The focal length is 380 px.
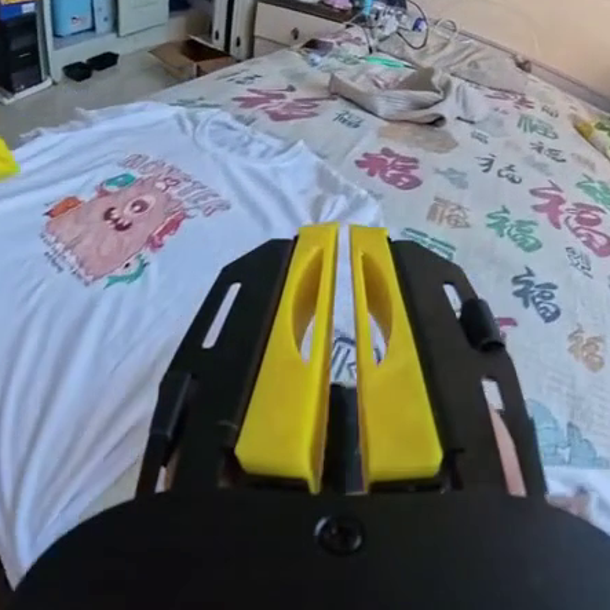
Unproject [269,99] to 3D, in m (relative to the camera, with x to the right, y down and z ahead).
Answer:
(-0.103, -0.524, 0.906)

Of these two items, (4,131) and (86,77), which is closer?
(4,131)

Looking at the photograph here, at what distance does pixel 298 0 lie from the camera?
1.646m

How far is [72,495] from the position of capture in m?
0.335

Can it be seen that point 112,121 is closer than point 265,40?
Yes

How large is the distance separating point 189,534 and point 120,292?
488 millimetres

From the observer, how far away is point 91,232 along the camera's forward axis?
0.534 m

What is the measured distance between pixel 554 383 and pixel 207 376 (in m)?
0.544

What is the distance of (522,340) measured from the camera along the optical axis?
0.507m

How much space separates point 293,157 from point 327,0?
1.607 metres

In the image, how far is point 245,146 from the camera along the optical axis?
0.709 metres

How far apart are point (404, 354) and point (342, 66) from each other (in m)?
1.352

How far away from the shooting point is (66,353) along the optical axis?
41.9 cm

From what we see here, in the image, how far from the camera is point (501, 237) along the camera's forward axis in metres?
0.636

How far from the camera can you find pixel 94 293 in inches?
18.65

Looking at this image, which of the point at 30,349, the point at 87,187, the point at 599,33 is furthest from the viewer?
the point at 599,33

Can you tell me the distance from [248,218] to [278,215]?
48mm

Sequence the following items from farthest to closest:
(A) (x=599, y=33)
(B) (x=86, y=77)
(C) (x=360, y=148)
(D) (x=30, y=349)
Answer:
(B) (x=86, y=77) > (A) (x=599, y=33) > (C) (x=360, y=148) > (D) (x=30, y=349)

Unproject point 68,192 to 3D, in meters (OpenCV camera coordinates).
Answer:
(-0.408, -0.173, 0.575)

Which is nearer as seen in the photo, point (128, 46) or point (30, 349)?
point (30, 349)

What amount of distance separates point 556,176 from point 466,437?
107.2cm

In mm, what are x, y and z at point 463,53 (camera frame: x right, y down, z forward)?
(671, -1061, 1322)

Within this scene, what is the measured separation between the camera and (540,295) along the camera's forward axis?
55.6 centimetres
